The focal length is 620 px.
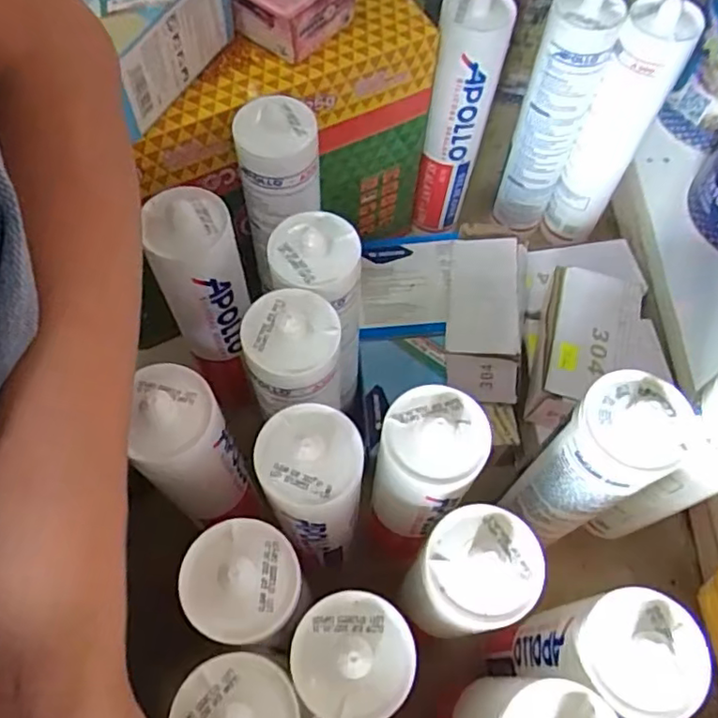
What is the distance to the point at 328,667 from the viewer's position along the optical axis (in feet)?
0.78

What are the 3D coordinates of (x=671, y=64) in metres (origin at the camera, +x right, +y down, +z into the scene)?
(0.207, -0.195, 0.418)

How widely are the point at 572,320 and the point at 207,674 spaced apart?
32.4cm

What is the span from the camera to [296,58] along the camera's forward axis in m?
0.39

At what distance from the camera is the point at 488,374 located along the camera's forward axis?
16.63 inches

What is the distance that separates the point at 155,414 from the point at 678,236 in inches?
18.09

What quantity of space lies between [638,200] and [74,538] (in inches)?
20.69

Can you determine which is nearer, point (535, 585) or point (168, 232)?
point (535, 585)

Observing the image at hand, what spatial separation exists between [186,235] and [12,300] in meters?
0.14

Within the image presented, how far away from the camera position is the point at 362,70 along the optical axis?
40.3 cm

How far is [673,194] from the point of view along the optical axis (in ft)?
1.78

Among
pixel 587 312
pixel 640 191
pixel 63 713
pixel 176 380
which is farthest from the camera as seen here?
pixel 640 191

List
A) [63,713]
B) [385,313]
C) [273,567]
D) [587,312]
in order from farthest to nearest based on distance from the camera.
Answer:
[385,313] → [587,312] → [273,567] → [63,713]

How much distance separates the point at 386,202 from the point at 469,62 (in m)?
0.14

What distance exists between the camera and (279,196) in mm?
378

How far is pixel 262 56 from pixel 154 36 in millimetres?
79

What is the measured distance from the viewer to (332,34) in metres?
0.40

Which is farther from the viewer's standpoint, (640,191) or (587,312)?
(640,191)

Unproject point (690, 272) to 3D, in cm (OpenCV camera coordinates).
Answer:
(27.8, -7.2, 52.2)

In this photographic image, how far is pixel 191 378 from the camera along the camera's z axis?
0.942 ft

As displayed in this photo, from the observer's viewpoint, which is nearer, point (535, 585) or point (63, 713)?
point (63, 713)

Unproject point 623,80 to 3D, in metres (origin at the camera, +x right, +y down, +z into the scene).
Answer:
(0.185, -0.195, 0.440)

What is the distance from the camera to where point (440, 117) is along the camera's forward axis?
1.525 ft
